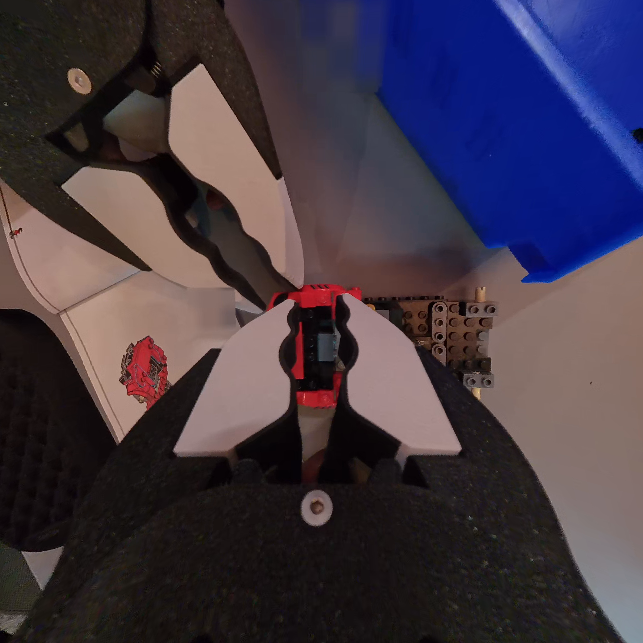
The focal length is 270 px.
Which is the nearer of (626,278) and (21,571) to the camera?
(626,278)

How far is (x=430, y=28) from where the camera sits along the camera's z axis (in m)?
0.08

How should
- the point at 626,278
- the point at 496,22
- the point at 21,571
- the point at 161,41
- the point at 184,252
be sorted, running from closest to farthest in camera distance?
the point at 496,22
the point at 161,41
the point at 184,252
the point at 626,278
the point at 21,571

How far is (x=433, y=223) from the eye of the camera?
0.523 feet

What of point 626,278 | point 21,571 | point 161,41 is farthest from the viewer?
point 21,571

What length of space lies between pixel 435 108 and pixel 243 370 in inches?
4.72

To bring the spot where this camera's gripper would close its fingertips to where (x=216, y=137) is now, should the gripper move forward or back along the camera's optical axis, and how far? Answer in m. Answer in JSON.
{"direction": "back", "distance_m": 0.046}

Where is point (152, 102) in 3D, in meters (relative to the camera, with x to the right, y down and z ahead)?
(-0.065, -0.084, 0.103)

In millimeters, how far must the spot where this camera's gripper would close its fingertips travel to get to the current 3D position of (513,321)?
115

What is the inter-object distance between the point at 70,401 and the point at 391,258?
0.25 metres

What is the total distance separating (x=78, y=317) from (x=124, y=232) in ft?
0.44

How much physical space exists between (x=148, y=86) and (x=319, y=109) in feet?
0.35

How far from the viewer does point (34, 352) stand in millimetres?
194

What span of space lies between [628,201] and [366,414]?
74 millimetres

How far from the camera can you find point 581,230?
2.96 inches

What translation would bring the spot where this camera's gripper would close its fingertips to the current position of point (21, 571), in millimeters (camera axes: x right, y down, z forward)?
(-311, 270, 137)

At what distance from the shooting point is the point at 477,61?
0.07m

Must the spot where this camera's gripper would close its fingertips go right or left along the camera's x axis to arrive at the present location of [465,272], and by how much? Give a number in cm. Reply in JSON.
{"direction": "right", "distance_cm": 8.6}

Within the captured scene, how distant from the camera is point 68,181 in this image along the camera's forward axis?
0.321 ft

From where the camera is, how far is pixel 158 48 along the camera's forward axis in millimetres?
83

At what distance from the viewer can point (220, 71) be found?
8.8 centimetres

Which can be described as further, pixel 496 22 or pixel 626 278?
pixel 626 278

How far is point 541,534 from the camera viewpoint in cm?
4.9

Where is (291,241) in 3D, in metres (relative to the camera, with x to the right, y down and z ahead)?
(-0.014, -0.037, 0.127)

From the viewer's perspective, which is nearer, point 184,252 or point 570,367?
point 184,252

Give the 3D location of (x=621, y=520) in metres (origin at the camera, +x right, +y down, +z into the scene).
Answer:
(0.178, 0.118, 0.160)

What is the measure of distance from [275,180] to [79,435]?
0.741 feet
